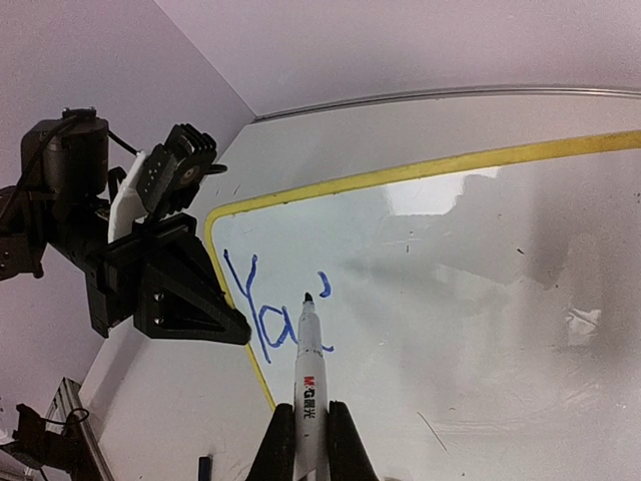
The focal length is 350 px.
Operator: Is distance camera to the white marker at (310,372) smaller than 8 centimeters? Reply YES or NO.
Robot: NO
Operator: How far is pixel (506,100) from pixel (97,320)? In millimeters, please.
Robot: 504 millimeters
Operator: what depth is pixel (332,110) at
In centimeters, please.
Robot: 58.8 centimeters
